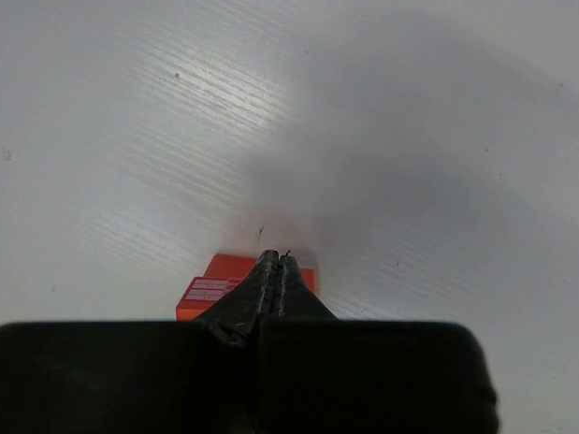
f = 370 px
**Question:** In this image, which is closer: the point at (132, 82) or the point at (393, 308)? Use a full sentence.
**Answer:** Looking at the point at (132, 82) and the point at (393, 308), the camera sits closer to the point at (132, 82).

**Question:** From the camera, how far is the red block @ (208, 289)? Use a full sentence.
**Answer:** Looking through the camera, the red block @ (208, 289) is about 6.7 in away.

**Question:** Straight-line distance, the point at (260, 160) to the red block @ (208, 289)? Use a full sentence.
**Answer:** The direct distance between the point at (260, 160) and the red block @ (208, 289) works out to 2.8 in.

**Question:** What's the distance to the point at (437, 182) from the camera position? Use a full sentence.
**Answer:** The depth at the point at (437, 182) is 7.7 in.

